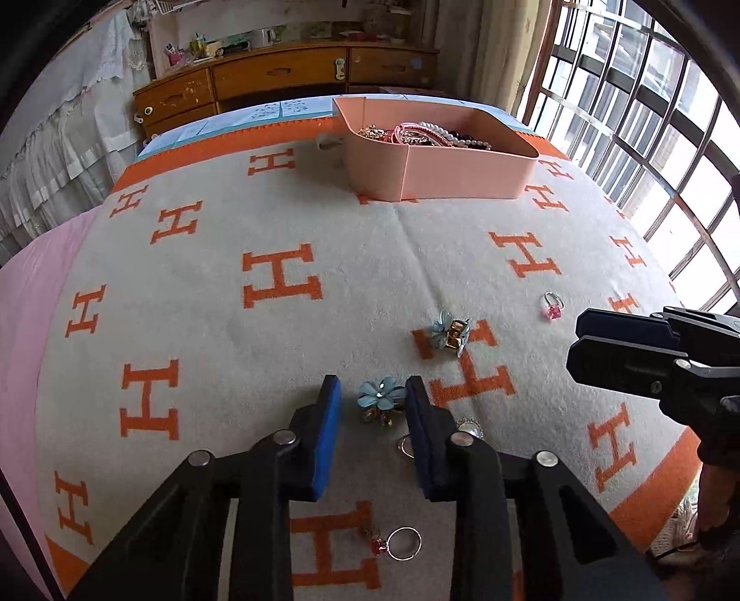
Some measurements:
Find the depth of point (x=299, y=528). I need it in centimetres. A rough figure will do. 9 centimetres
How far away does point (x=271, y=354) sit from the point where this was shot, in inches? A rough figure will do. 5 inches
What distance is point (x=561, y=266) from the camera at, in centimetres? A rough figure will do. 18 centimetres
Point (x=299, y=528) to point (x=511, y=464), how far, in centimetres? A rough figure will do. 9 centimetres
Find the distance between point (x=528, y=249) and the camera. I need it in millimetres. 187 millimetres
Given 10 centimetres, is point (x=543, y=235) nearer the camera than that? No
